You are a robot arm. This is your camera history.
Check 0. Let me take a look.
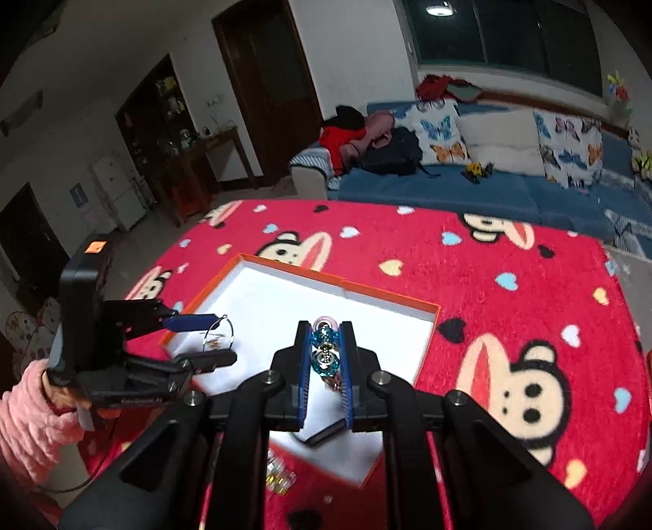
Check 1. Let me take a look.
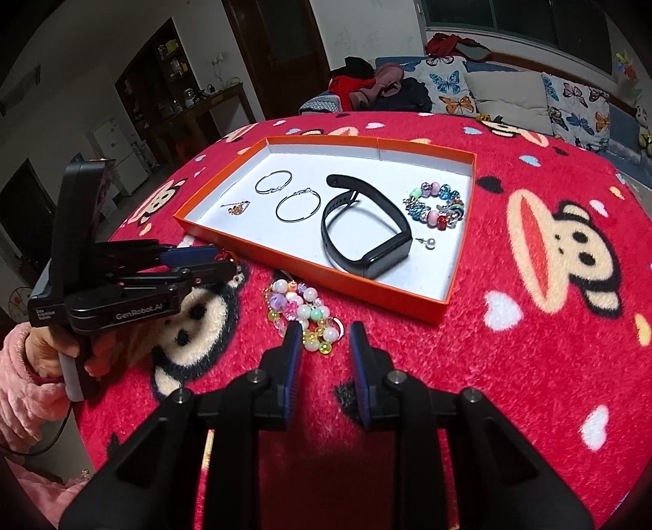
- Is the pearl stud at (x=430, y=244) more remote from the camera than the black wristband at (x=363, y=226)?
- no
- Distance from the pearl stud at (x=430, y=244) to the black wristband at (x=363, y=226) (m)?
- ~0.060 meters
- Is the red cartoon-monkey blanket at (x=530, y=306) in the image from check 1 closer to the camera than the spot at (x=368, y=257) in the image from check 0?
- yes
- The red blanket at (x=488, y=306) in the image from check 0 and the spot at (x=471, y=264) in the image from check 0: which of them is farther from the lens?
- the spot at (x=471, y=264) in the image from check 0
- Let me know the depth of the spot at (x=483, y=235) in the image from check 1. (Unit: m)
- ~0.180 meters
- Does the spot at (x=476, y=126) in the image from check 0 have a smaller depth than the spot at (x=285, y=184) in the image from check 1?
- no
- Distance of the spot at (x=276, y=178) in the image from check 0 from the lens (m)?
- ~2.630 meters
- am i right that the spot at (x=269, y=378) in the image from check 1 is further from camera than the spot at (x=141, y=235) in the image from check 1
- no
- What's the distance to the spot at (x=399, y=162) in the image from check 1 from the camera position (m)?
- ~0.268 meters
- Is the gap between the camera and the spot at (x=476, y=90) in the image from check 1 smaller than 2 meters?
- yes
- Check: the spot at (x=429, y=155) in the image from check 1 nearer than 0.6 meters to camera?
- yes
